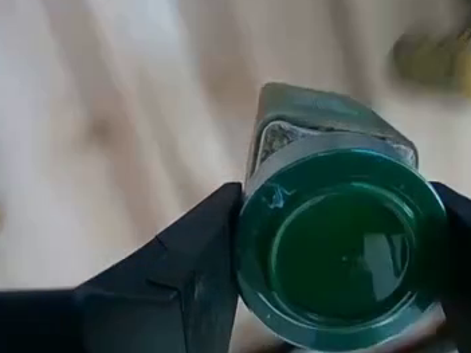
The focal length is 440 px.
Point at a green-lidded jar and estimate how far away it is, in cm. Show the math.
Pixel: (341, 243)
Endpoints: (243, 207), (445, 242)
Size in pixels = √((445 - 243)² + (242 - 207)²) = 205 px
True size ≈ 4.1 cm
Depth = focal length · true size / size in pixels = 440 · 4.1 / 205 = 8.8 cm
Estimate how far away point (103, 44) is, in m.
0.313
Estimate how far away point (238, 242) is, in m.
0.085
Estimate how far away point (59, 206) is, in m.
0.322
